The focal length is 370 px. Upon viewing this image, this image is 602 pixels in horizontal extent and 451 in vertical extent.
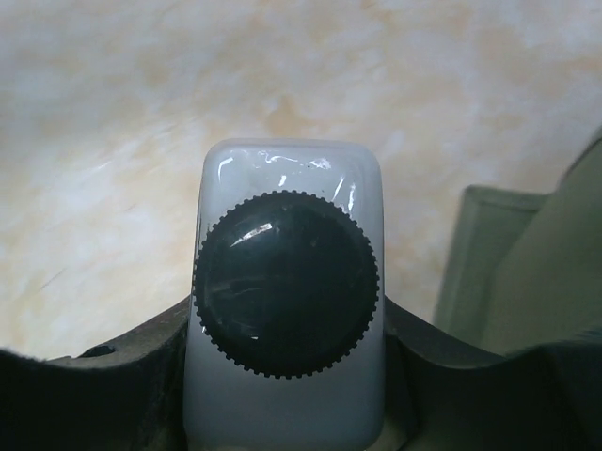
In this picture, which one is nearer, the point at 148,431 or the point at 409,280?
the point at 148,431

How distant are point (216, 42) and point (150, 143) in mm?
86

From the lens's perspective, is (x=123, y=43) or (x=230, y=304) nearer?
(x=230, y=304)

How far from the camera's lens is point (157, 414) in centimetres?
6.7

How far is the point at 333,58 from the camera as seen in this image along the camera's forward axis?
26.8 cm

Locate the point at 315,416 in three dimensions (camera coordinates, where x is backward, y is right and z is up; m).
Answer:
(-0.073, 0.003, -0.037)

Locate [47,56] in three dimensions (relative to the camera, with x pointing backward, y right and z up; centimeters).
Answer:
(-24.6, -17.1, 11.6)

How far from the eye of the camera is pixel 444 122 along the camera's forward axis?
275mm

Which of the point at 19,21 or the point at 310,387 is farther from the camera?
the point at 19,21

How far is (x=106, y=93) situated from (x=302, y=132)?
136mm

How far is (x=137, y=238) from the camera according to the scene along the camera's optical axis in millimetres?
246

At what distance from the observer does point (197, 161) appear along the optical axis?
0.829ft

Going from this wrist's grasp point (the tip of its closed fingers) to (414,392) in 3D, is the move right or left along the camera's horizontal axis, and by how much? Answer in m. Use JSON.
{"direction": "right", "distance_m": 0.024}

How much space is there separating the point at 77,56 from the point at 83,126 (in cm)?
4.8

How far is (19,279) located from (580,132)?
1.380 feet

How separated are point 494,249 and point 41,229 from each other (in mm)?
313

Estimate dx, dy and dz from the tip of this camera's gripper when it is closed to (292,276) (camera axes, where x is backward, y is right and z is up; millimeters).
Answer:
(76, 2, 11)

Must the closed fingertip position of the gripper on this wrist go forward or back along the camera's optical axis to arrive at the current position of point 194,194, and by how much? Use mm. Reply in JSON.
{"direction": "forward", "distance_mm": 102}

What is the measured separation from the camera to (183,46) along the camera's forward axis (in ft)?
0.840

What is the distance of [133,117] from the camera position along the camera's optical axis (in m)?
0.249

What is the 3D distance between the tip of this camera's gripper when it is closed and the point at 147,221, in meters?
0.142

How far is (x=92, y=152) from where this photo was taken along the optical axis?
245 millimetres

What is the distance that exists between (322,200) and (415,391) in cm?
4.2

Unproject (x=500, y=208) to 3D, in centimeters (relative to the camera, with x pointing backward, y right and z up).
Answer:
(-27.4, 15.0, 1.5)

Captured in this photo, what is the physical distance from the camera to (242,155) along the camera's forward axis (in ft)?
0.281
